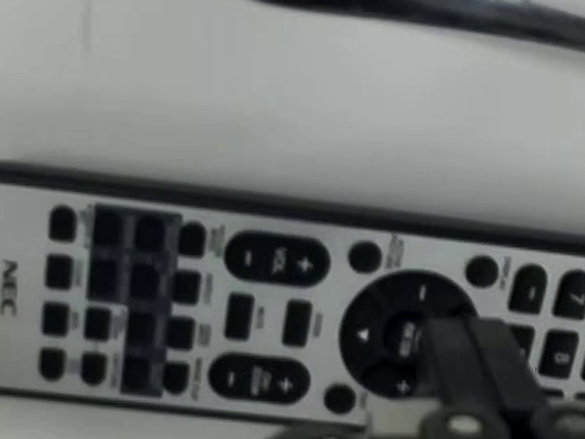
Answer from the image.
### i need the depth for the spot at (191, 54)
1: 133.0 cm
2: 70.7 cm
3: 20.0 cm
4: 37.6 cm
3

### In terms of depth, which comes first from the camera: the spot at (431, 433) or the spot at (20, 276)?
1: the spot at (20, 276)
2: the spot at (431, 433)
2

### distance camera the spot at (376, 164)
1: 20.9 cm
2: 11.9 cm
1

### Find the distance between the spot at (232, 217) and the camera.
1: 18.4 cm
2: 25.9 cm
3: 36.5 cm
1

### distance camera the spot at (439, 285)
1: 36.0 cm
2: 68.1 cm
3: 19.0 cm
3

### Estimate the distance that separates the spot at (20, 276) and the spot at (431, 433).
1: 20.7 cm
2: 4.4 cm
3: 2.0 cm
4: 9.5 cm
4

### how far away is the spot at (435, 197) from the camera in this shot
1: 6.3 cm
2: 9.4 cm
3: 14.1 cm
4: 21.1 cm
4

